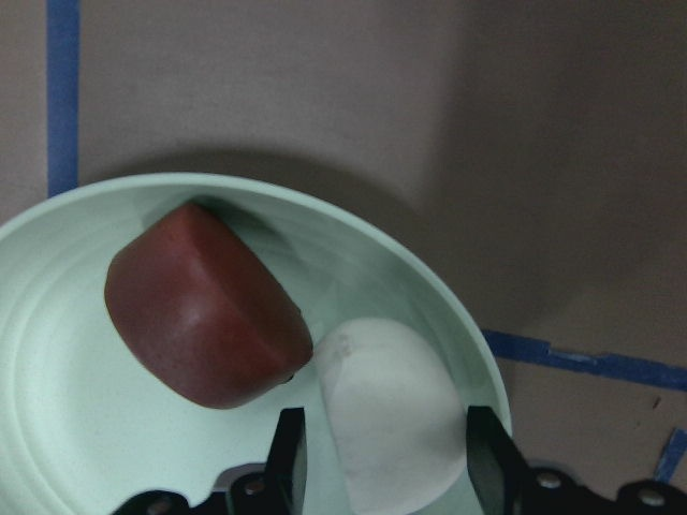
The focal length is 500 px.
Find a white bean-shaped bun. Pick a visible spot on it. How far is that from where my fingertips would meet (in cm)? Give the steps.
Where the fingertips would meet: pixel (384, 437), depth ≈ 16.0 cm
White bean-shaped bun: pixel (392, 430), depth ≈ 14.7 cm
Forward = object depth − fingertip depth = 14.7 − 16.0 = -1.3 cm
Right of the fingertips ≈ 0.1 cm
Down from the fingertips ≈ -0.7 cm
Straight-line distance = √(forward² + right² + down²) = √((-1.3)² + 0.1² + (-0.7)²) = 1.5 cm
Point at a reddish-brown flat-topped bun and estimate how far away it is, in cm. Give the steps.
Position in the image: (205, 311)
Edges: (140, 236), (264, 392)
Apparent size = √((264 − 140)² + (392 − 236)²) = 199 px
Physical size ≈ 5.8 cm
Depth = focal length × physical size ÷ apparent size = 500 × 5.8 ÷ 199 = 14.6 cm
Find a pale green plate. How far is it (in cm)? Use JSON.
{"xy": [54, 430], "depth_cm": 19.1}
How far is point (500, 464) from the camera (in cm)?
12.0
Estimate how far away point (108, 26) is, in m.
0.149
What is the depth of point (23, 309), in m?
0.168
